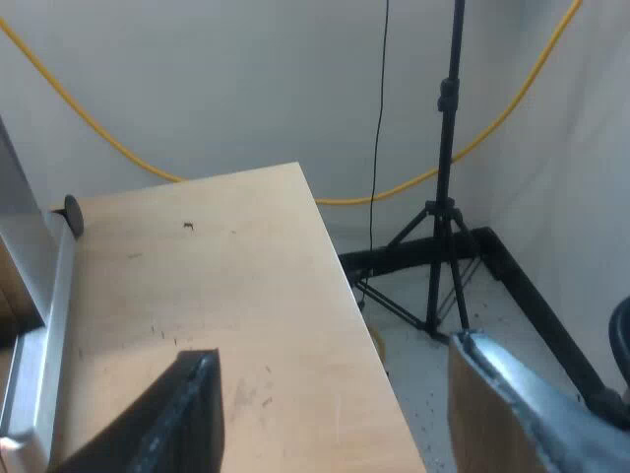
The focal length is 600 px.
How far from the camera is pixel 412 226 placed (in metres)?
1.368

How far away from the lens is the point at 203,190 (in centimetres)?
78.8

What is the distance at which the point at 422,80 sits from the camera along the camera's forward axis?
4.320ft

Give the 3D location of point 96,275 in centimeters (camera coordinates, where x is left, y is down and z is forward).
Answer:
(25.0, 3.1, 66.7)

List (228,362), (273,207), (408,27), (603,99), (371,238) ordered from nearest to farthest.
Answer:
(228,362) < (273,207) < (603,99) < (408,27) < (371,238)

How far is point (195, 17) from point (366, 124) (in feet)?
1.431

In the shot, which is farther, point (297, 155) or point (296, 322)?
point (297, 155)

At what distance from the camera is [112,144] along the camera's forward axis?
3.959 feet

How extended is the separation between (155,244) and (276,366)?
0.242 m

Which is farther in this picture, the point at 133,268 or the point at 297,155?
the point at 297,155

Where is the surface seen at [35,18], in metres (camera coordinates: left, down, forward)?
(0.490, -0.390, 1.031)

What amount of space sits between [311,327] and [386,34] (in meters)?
0.828

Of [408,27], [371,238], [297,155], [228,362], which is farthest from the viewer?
[371,238]

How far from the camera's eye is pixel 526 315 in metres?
1.620

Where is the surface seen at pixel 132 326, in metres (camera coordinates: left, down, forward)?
(0.191, 0.079, 0.604)

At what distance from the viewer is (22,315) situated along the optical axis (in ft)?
1.722

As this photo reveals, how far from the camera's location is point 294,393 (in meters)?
0.530

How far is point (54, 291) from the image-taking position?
576 millimetres

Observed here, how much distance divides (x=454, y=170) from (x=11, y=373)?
1.261 metres

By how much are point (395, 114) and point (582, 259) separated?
51.7cm

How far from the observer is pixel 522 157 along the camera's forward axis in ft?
4.748

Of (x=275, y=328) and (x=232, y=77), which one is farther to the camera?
(x=232, y=77)
